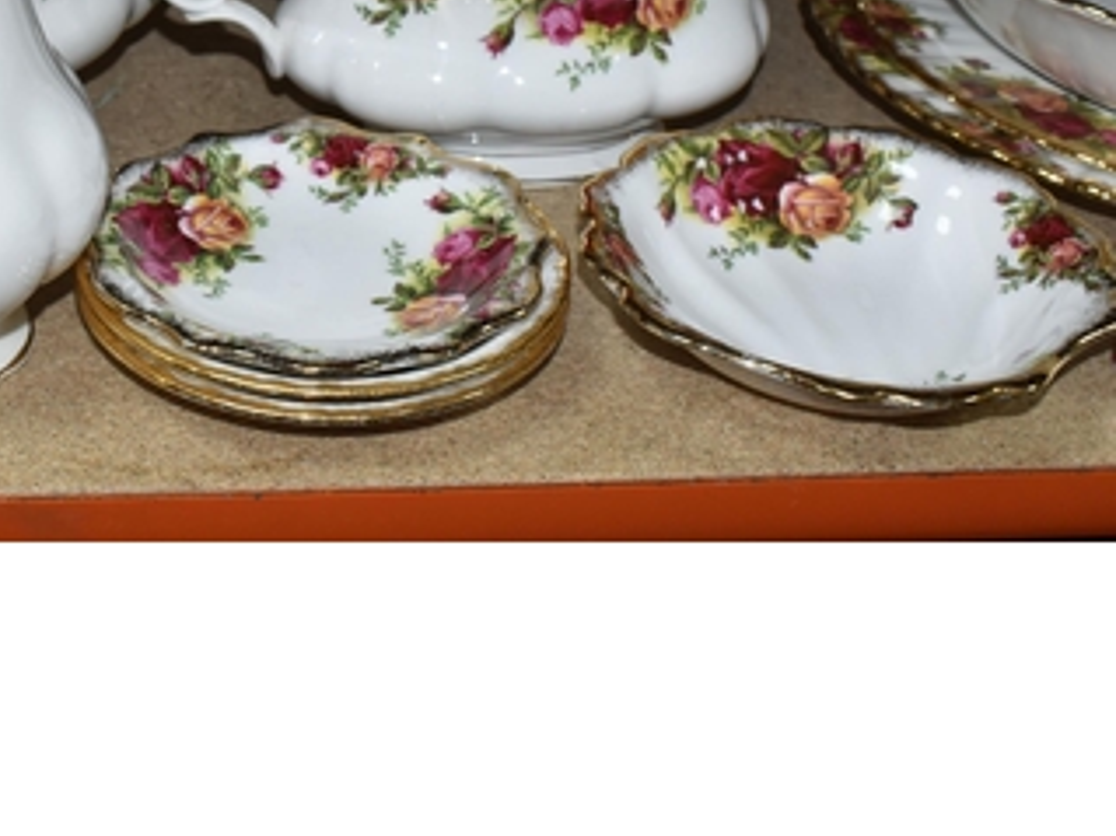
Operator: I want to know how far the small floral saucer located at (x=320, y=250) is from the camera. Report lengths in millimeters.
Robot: 1116 mm
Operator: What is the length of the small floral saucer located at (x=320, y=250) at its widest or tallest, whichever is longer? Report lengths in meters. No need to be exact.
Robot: 0.13 m
